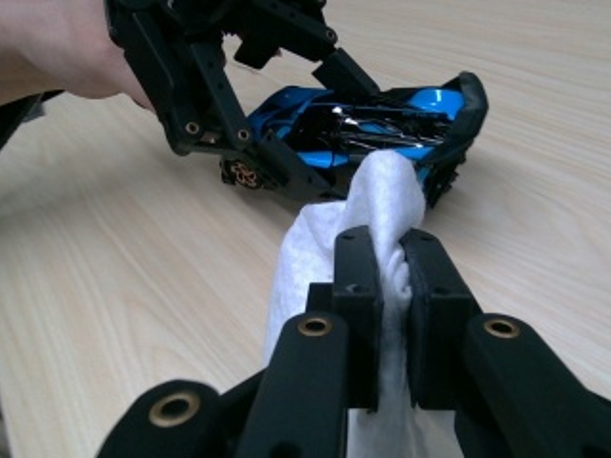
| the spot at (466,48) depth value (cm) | 33 |
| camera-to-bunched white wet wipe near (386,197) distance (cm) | 10 |
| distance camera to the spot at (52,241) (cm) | 29 |
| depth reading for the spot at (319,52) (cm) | 22 |
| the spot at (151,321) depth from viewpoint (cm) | 22 |
